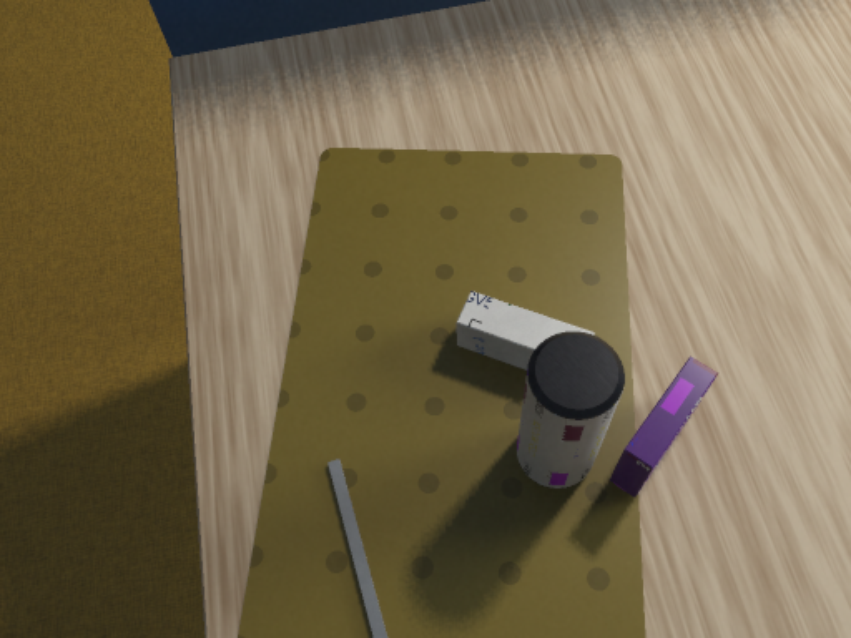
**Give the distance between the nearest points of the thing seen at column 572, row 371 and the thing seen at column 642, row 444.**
About 14 mm.

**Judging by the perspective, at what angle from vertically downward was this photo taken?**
About 29°.

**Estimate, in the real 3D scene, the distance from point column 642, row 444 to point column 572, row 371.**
About 88 mm.

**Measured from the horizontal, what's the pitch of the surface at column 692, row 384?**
About 0°.

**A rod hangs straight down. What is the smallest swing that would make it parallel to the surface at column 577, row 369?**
About 90°.

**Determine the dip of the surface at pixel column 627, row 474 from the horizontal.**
About 90°.

